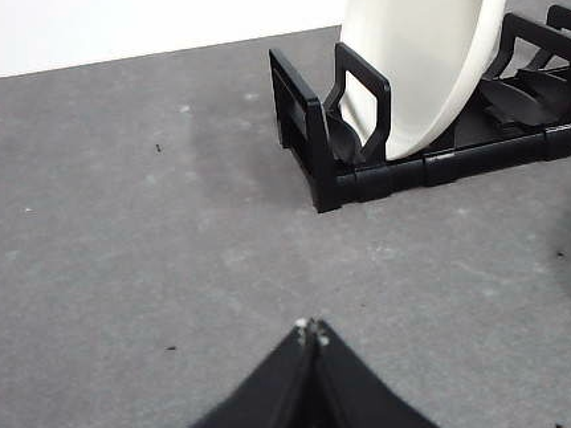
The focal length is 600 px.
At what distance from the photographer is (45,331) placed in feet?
1.08

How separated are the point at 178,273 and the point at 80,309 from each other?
57mm

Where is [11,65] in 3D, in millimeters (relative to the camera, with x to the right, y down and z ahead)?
(-315, -171, 712)

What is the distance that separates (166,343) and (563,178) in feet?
0.93

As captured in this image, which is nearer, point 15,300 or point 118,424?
point 118,424

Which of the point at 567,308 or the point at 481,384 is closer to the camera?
the point at 481,384

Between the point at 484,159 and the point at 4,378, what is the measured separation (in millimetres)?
323

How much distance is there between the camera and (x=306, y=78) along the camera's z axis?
2.038 ft

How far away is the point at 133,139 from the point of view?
0.53 metres

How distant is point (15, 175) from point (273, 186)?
0.21 meters

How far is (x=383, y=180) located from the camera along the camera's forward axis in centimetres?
40.3

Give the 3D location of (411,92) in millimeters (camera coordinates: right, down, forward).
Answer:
(89, -86, 424)

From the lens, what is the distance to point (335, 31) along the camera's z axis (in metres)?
0.75

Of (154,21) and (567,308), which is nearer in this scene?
(567,308)

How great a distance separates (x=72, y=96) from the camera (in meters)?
0.64

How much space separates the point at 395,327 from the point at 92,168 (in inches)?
11.63

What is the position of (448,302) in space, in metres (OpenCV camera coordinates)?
(0.086, 0.047, 0.315)

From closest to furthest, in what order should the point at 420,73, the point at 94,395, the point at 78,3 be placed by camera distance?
the point at 94,395 → the point at 420,73 → the point at 78,3

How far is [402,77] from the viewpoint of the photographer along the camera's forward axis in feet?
1.45

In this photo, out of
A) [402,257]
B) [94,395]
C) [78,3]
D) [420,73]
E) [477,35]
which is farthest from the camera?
[78,3]

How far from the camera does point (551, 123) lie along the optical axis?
0.43 m

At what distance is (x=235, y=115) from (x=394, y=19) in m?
0.17

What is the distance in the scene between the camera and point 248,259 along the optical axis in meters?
0.37
